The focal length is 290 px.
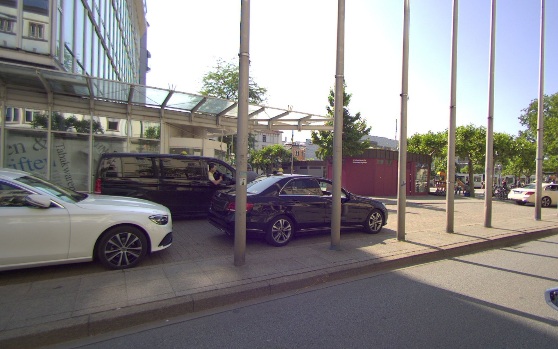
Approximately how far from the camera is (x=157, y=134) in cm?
1283

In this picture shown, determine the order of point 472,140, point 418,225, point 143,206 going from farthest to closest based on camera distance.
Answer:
point 472,140 → point 418,225 → point 143,206

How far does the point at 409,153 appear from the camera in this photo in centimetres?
2323

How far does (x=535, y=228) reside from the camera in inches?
329

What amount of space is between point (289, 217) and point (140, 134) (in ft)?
30.2

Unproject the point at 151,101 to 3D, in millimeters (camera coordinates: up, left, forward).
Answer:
(3155, 5645, 12486)

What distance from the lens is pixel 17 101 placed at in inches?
408

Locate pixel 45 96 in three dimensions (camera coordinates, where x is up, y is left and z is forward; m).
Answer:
(2.83, 8.72, 10.60)

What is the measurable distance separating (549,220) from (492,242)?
468cm

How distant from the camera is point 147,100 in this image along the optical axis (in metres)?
12.5

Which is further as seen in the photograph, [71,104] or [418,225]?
[71,104]

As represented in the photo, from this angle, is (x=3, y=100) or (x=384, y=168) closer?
(x=3, y=100)

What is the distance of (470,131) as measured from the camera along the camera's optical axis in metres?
23.7

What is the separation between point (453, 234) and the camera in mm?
6965

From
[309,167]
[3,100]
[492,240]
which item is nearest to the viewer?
[492,240]

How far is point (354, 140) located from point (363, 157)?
2.76 metres

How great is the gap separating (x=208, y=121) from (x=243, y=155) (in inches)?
402

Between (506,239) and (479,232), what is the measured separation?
82 centimetres

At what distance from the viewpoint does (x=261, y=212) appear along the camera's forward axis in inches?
217

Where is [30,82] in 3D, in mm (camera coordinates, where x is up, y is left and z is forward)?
(3321, 9228, 10529)

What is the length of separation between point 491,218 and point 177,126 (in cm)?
1377

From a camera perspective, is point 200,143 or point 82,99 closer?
point 82,99

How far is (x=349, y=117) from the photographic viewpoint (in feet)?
59.1
